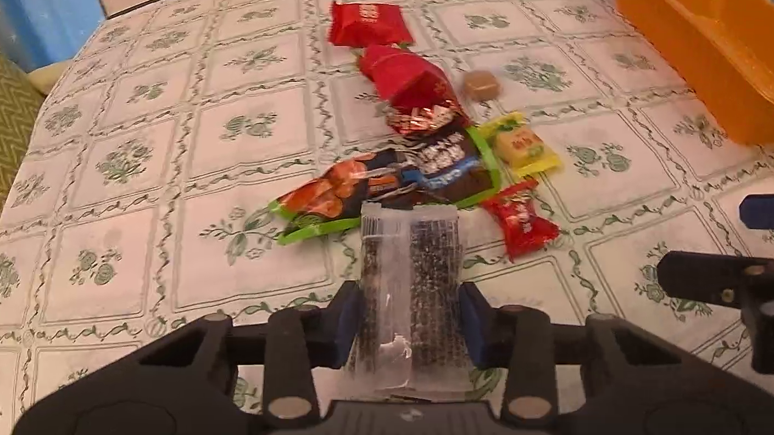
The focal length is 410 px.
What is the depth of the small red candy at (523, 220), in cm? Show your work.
Physical span ≈ 3.3 cm
Edges: (506, 188), (539, 249)
Span in the image = sqrt((539 - 506)^2 + (249 - 188)^2) = 69 px
Depth = focal length * physical span / span in the image = 410 * 3.3 / 69 = 19.6 cm
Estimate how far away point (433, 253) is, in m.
0.157
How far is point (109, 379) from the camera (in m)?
0.056
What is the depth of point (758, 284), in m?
0.092
